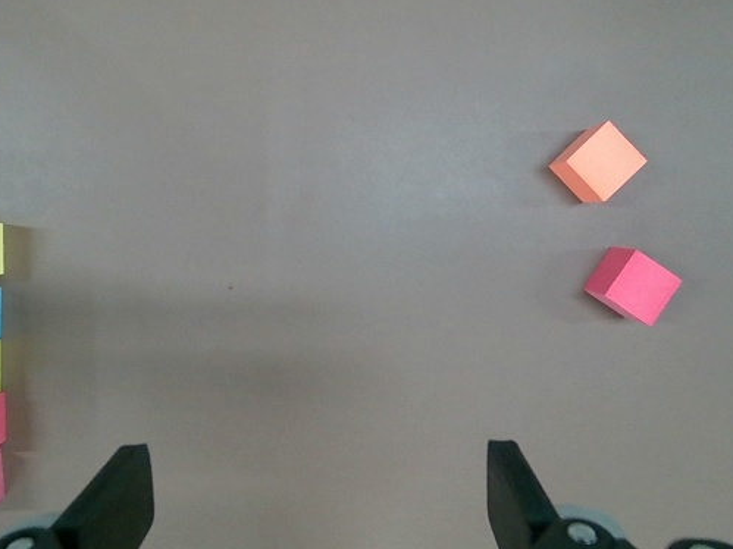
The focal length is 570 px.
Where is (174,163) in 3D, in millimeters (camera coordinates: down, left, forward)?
(-128, 222, 646)

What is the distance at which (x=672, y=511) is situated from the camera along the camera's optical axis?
0.698 m

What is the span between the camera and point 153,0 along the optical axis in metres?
0.626

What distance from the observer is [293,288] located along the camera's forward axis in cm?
66.3

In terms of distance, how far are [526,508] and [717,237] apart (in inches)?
26.42

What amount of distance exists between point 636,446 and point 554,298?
206mm

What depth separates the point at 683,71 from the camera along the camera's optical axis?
64.5 cm

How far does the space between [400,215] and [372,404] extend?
0.739 ft

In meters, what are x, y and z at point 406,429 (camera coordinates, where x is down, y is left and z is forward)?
(0.183, -0.046, 0.682)

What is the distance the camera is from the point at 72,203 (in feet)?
2.125

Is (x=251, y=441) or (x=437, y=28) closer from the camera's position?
(x=437, y=28)

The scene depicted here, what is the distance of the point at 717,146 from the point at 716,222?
0.291ft

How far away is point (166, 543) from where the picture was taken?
691 mm

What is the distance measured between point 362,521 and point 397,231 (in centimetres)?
35.0

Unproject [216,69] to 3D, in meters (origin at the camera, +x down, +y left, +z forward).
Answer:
(-0.235, 0.172, 0.636)

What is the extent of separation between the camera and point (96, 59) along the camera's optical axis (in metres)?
0.631

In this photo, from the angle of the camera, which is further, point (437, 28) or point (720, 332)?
point (720, 332)

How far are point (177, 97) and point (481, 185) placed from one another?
14.33 inches

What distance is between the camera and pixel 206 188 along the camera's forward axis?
0.649m

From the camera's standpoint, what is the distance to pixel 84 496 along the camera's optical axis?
0.127 m
